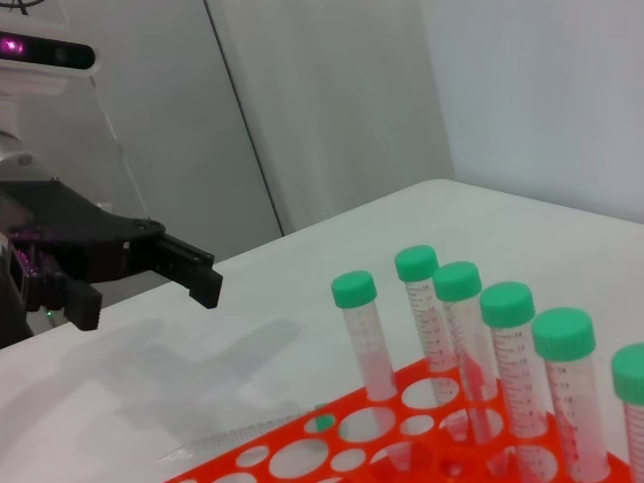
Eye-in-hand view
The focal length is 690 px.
(1) Determine whether the surface at column 569, row 15 or the surface at column 263, row 151 is closer to the camera.
Solution: The surface at column 569, row 15 is in front.
(2) Estimate how far the surface at column 137, row 408 lies from the surface at column 373, row 192 in the physical scene. Use inches. A rough figure will do.
Solution: roughly 37 inches
(3) Camera-to-surface at column 373, row 192 range? Use inches. A rough figure will do.
Solution: About 55 inches.
(4) Range to the surface at column 123, row 267? Use inches. A rough figure will do.
Solution: Looks like 14 inches.
